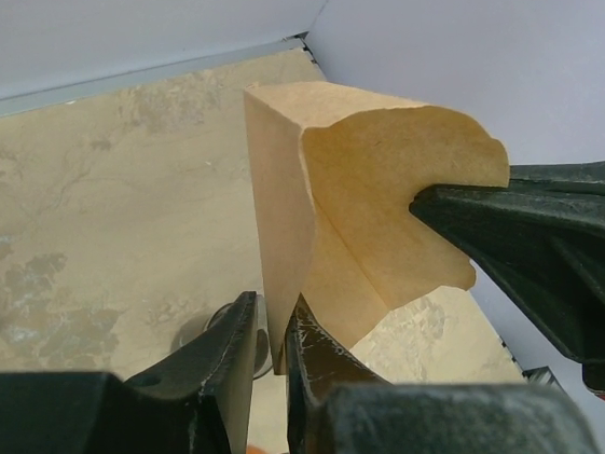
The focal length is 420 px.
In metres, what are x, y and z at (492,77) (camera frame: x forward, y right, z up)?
(0.591, 0.266, 0.210)

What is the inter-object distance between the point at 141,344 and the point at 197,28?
1.455ft

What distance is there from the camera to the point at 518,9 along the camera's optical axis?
0.538 m

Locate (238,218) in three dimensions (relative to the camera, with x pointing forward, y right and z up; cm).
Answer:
(56.9, -8.7, 1.2)

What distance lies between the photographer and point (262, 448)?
47.2 centimetres

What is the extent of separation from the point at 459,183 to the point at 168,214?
461 millimetres

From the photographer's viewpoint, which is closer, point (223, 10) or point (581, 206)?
point (581, 206)

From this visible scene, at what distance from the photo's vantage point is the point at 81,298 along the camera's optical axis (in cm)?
44.6

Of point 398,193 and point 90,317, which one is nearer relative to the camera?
point 398,193

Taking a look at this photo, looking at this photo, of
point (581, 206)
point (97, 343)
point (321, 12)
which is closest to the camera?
point (581, 206)

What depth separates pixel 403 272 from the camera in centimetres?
14.9

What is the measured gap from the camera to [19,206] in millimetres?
451

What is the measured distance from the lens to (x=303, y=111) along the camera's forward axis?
0.284 ft

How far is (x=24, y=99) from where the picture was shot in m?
0.499

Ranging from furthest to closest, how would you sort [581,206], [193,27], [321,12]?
1. [321,12]
2. [193,27]
3. [581,206]

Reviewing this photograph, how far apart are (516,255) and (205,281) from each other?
435mm

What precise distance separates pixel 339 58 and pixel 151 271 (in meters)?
0.516

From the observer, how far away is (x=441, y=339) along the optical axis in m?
0.650

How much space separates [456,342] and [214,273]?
39.9 centimetres

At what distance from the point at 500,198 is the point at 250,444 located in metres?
0.452

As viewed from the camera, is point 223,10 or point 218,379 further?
point 223,10

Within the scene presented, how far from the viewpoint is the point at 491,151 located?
0.105 meters

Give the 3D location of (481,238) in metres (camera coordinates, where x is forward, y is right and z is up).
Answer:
(0.123, 0.052, -0.003)
